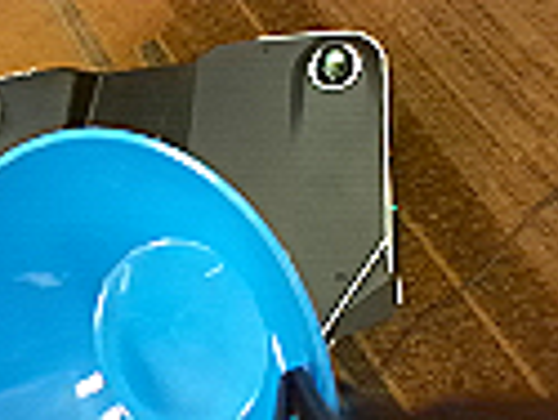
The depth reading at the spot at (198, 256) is 7.1 inches.
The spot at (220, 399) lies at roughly 6.6 inches from the camera.
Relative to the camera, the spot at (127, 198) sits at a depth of 6.9 inches.
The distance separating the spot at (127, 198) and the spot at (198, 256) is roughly 1.6 inches.
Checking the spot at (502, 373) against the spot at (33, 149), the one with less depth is the spot at (33, 149).
